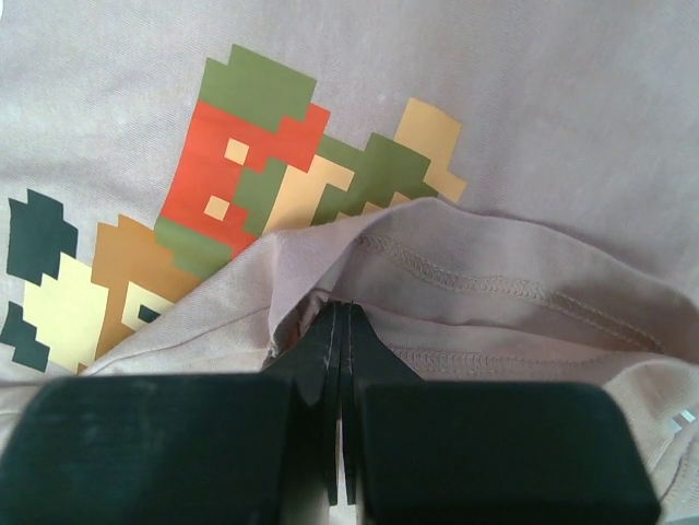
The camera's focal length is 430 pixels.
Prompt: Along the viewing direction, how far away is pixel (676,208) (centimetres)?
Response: Roughly 13.2 cm.

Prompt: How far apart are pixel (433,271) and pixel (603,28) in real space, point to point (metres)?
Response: Roughly 0.086 m.

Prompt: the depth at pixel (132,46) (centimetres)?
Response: Roughly 13.8 cm.

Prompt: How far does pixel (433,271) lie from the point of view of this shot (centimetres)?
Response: Roughly 14.6 cm.

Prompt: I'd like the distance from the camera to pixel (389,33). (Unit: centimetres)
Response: Roughly 12.6 cm.

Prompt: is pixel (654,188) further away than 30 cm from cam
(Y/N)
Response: N.

